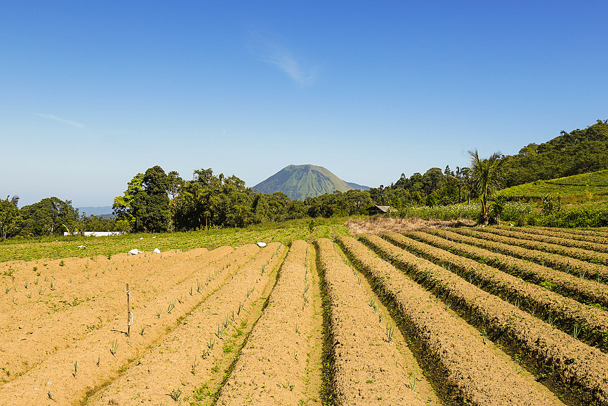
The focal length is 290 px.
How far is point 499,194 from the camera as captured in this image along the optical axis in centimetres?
2562

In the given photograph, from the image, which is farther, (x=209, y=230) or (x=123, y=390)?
(x=209, y=230)

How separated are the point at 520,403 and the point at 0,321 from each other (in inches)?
472

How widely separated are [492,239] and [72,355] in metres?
21.7

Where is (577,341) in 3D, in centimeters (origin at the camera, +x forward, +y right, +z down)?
(625, 589, 299)

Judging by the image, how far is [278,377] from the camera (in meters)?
5.65

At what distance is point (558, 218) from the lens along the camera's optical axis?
24422mm

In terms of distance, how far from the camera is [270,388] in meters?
5.27

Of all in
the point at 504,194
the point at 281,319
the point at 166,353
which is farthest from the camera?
the point at 504,194

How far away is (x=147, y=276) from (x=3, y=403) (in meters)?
8.74

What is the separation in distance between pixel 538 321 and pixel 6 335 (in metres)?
13.1

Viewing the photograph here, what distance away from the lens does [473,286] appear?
9.98 m

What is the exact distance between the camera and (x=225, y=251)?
2073 cm

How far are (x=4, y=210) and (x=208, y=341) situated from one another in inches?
2519

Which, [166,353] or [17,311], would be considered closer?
[166,353]

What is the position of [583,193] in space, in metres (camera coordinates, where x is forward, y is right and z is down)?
(37.72, 36.35, -1.27)

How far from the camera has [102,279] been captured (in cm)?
1205

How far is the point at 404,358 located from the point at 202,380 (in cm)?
441

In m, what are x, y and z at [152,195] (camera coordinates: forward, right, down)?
(46.31, -24.23, -1.26)

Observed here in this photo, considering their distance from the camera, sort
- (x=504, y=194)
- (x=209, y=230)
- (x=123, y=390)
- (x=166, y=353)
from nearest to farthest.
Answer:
(x=123, y=390) → (x=166, y=353) → (x=209, y=230) → (x=504, y=194)

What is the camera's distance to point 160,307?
905 centimetres

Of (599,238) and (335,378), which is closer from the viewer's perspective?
(335,378)

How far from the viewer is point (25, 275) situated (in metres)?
12.5
